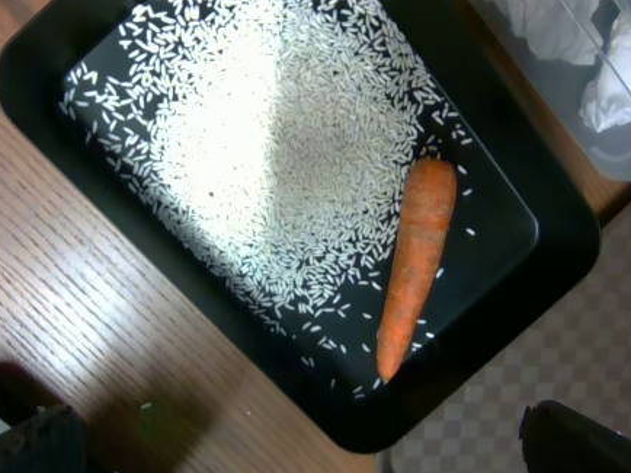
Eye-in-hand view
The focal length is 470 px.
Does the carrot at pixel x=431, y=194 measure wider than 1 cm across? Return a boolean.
true

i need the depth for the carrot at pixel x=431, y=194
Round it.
25 cm

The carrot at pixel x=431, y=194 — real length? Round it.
13 cm

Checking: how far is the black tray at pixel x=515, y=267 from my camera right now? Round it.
29 cm

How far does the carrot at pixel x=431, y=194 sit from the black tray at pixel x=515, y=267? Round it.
9 cm

